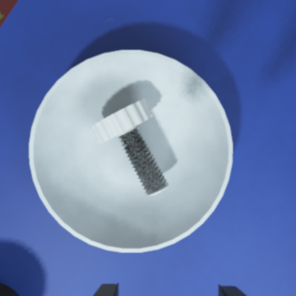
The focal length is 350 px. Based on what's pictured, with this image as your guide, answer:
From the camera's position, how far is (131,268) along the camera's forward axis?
1.024 feet

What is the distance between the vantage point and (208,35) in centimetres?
29.8

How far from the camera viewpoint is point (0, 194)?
303 mm

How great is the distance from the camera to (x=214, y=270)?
0.315 metres

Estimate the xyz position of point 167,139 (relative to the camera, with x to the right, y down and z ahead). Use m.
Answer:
(0.017, -0.007, 0.300)

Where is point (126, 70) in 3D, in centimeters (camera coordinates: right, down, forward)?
(-1.7, -6.1, 27.2)

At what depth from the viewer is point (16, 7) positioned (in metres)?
0.290

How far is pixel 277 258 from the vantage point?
316 mm

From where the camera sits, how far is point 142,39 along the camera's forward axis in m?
0.296

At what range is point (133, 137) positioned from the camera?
0.264 m

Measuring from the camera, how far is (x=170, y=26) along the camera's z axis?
0.972 ft

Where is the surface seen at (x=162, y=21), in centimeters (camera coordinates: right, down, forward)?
(1.2, -10.7, 29.6)
